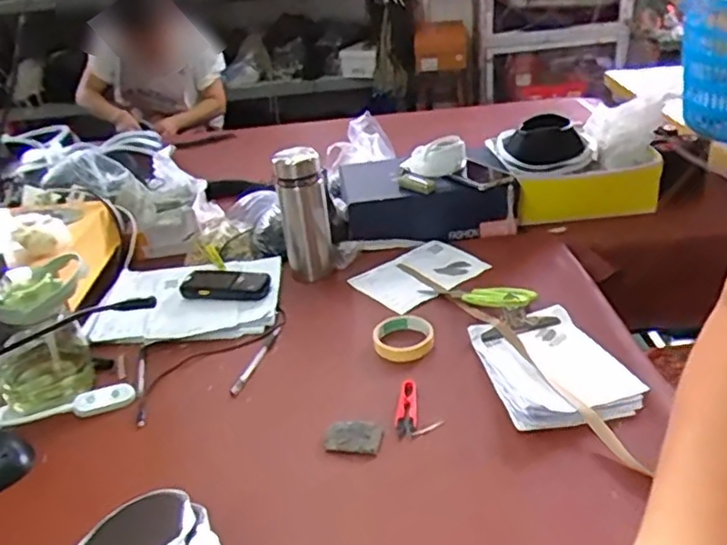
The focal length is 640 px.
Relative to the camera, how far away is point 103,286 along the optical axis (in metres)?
1.117

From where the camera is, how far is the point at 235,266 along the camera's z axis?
113.2cm

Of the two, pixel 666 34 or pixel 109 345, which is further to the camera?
pixel 666 34

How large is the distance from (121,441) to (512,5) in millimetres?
2083

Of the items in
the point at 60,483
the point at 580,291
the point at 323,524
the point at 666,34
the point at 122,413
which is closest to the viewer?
the point at 323,524

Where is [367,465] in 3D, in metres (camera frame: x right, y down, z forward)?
(0.005, 0.223, 0.741)

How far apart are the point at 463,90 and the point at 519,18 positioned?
12.56 inches

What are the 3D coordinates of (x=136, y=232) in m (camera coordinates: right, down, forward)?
(-0.429, -0.077, 1.214)

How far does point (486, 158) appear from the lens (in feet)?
4.274

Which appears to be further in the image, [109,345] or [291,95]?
[291,95]

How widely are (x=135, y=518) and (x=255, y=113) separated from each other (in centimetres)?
219.5

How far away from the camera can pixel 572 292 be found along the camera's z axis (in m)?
0.962

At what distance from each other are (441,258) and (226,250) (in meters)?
0.390

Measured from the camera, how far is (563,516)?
2.180 feet

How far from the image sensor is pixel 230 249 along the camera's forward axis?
3.859ft

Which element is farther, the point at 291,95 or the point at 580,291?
the point at 291,95

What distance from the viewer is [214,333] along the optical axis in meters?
0.993

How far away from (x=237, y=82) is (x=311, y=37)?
1.144 ft

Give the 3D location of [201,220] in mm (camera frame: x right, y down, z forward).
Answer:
(-314, -101, 1242)

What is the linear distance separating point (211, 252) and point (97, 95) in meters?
1.585

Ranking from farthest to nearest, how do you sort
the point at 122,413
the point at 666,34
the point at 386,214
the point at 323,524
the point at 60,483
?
the point at 666,34 > the point at 386,214 > the point at 122,413 > the point at 60,483 > the point at 323,524

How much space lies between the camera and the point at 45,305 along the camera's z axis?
834 millimetres

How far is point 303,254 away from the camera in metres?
1.098
